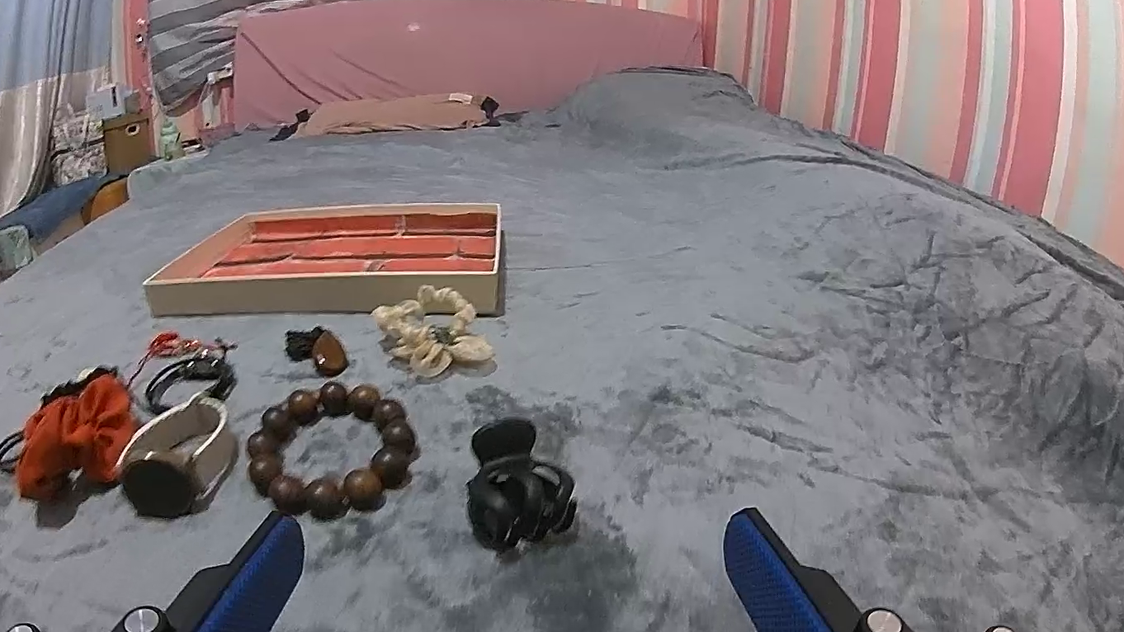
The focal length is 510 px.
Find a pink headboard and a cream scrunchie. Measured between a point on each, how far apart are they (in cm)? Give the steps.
Pink headboard: at (516, 50), depth ~ 174.3 cm
Cream scrunchie: at (428, 348), depth ~ 32.2 cm
Difference across the image ~ 126.7 cm
Depth difference = 174.3 - 32.2 = 142.1 cm
Distance = sqrt(difference across the image**2 + depth difference**2) = sqrt(126.7**2 + 142.1**2) = 190.4 cm
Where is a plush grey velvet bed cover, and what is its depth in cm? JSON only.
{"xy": [749, 310], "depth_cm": 41.8}
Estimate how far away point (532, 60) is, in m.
1.762
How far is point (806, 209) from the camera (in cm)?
56.0
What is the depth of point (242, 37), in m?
1.571
